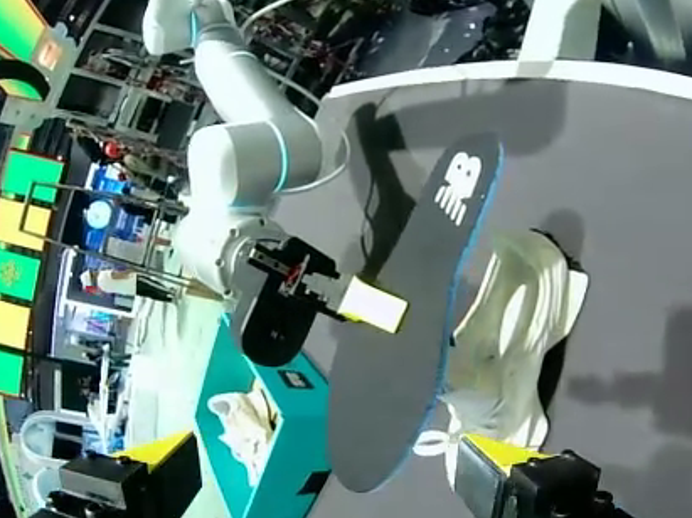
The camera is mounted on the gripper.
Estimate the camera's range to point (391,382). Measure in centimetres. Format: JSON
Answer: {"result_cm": 20.7}
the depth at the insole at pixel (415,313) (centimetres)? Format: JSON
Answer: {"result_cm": 21.7}
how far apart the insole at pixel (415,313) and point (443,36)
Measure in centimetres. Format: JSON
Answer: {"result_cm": 223.0}
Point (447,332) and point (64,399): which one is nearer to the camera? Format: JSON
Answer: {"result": "point (447,332)"}
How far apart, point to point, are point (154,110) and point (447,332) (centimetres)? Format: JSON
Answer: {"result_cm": 232.6}
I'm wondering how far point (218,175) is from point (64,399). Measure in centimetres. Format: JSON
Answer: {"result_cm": 730.8}
